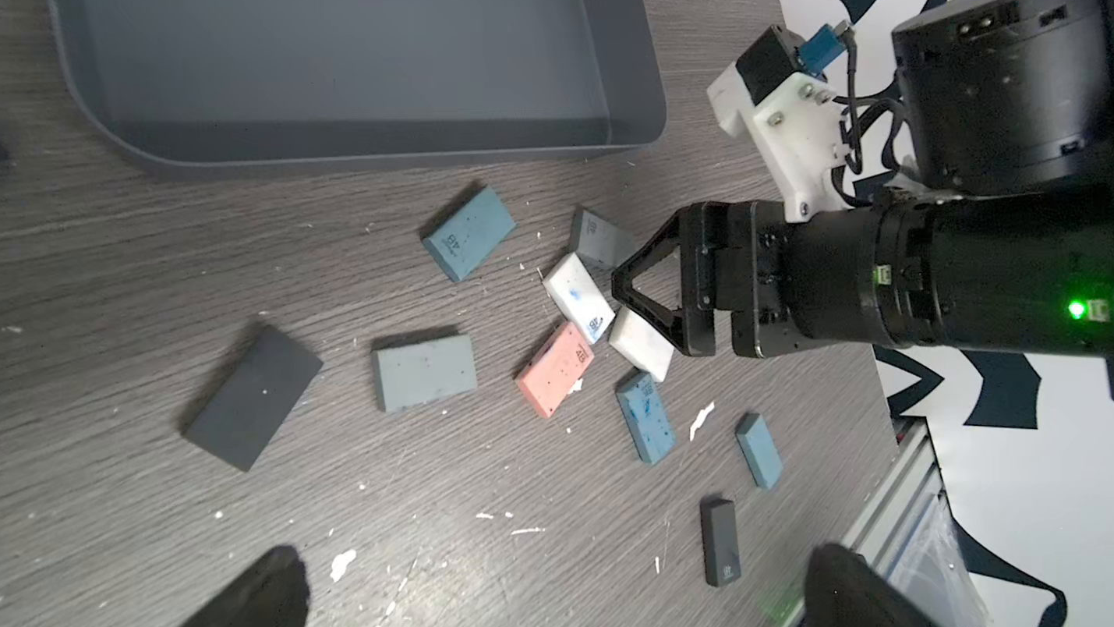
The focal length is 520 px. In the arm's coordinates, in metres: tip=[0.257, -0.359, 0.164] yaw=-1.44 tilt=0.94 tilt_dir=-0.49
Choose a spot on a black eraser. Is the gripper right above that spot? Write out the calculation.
Black eraser: pixel (238, 422)
Going straight down, the gripper lands at: (316, 496)
Error right in the image ≈ -0.032 m
Error up in the image ≈ 0.026 m
Image right, in the arm's axes = (cos(yaw), sin(yaw)) = (cos(-1.44), sin(-1.44)) = (0.130, -0.991)
Image up, in the arm's axes = (-sin(yaw), cos(yaw)) = (0.991, 0.130)
Move = error right * image right + error up * image up = -0.032 * (0.130, -0.991) + 0.026 * (0.991, 0.130) = (0.022, 0.035) m
Goal = tip + move = (0.257, -0.359) + (0.022, 0.035) = (0.279, -0.324) m
Distance to move = sqrt(0.022^2 + 0.035^2) = 0.041 m
Lined up (within 0.02 m)? 0.041 >= 0.02, so no
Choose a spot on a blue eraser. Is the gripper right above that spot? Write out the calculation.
Blue eraser: pixel (478, 227)
Going straight down, the gripper lands at: (316, 496)
Error right in the image ≈ 0.062 m
Error up in the image ≈ 0.115 m
Image right, in the arm's axes = (cos(yaw), sin(yaw)) = (cos(-1.44), sin(-1.44)) = (0.130, -0.991)
Image up, in the arm's axes = (-sin(yaw), cos(yaw)) = (0.991, 0.130)
Move = error right * image right + error up * image up = 0.062 * (0.130, -0.991) + 0.115 * (0.991, 0.130) = (0.122, -0.046) m
Goal = tip + move = (0.257, -0.359) + (0.122, -0.046) = (0.379, -0.405) m
Distance to move = sqrt(0.122^2 + (-0.046)^2) = 0.130 m
Lined up (within 0.02 m)? 0.130 >= 0.02, so no
